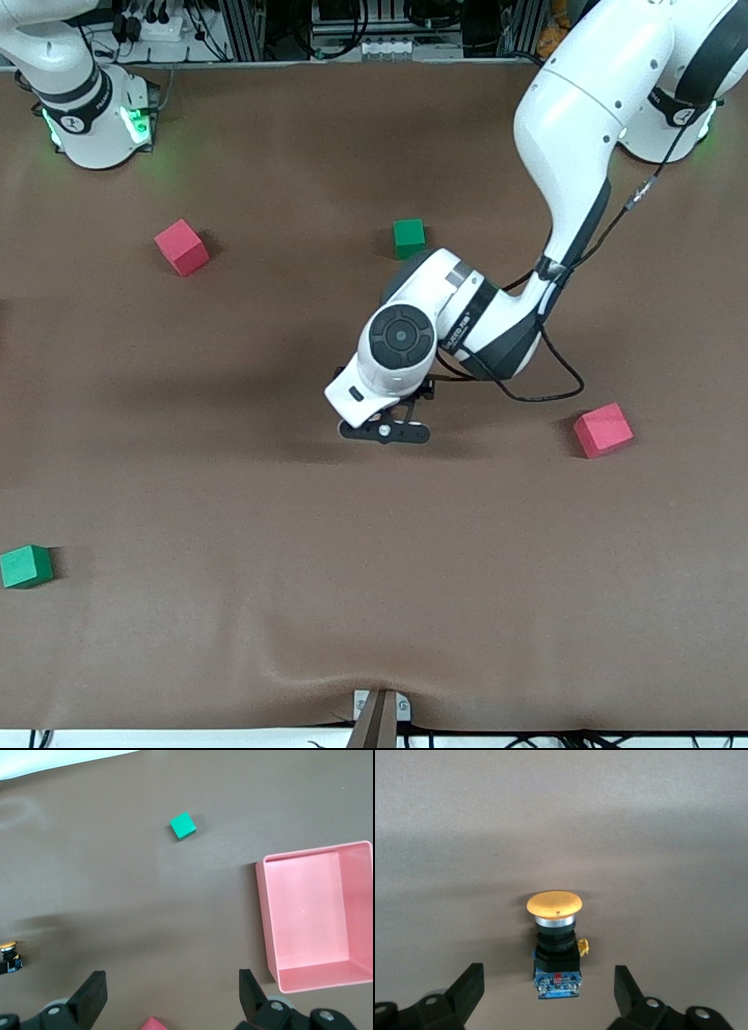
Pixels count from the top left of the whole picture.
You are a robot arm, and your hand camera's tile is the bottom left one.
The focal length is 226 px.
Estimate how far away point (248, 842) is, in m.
0.60
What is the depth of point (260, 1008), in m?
0.11
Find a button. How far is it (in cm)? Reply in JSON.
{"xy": [9, 957], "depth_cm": 59.4}
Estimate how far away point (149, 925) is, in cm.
61.7
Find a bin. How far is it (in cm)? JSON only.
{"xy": [318, 919], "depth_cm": 60.6}
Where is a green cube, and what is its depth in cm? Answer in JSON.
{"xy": [182, 826], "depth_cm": 55.1}
